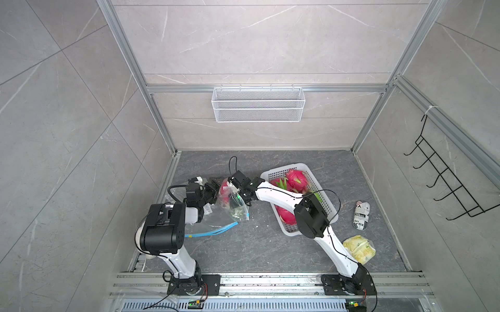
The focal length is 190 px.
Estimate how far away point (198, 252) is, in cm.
83.5
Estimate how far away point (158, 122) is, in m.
1.068
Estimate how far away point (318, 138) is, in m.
1.201
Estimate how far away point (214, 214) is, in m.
0.954
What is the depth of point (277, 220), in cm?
82.0
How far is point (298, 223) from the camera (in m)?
0.605
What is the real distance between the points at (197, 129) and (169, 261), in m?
0.776
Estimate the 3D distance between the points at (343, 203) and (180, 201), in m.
0.793
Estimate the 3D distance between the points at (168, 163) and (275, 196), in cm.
85.3
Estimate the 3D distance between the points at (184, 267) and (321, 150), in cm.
100.5
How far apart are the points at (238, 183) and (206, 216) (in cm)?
27.9
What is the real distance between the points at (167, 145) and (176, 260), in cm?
83.7
